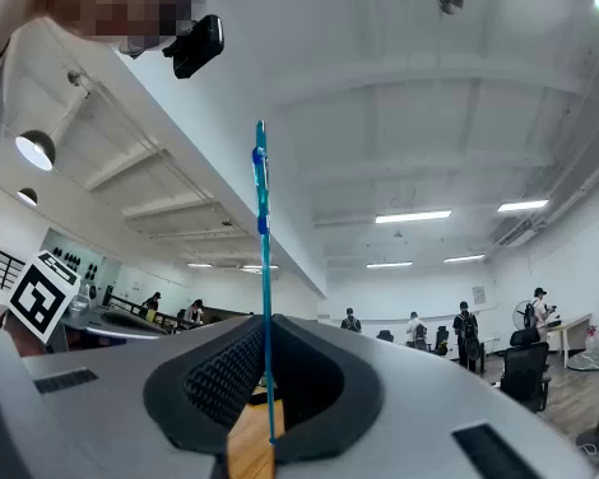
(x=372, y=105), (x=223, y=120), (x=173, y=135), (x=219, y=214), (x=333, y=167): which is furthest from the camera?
(x=219, y=214)

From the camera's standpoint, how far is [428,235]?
15.340ft

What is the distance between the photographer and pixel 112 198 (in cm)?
410.7

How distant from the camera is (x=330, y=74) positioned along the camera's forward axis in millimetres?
1845

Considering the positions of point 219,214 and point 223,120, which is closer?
point 223,120

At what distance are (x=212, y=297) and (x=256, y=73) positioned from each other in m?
6.57

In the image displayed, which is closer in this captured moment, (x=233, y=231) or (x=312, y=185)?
(x=312, y=185)

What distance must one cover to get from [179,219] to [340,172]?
4.45m

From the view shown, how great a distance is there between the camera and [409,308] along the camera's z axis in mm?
5566

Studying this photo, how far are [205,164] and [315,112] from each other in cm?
192.4

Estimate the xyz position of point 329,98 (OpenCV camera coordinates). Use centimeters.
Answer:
(44.0, -181.7, 215.3)

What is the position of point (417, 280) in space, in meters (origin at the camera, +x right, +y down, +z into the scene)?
(3.744, 1.338, 5.738)

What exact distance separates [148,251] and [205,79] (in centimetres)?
706.3

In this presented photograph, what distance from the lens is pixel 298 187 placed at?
129.03 inches

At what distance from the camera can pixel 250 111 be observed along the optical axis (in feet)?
5.59

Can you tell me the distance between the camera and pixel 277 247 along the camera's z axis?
2351 mm

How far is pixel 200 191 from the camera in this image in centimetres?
371.7

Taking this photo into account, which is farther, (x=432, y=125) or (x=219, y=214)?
(x=219, y=214)

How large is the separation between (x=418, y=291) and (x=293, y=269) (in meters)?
4.71

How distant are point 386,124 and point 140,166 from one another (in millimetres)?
4729

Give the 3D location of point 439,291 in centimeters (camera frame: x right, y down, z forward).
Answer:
(437.6, 164.7, 543.4)

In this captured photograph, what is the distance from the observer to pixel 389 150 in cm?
277.7

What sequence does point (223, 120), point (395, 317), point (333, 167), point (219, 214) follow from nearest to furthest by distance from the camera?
point (223, 120), point (333, 167), point (219, 214), point (395, 317)
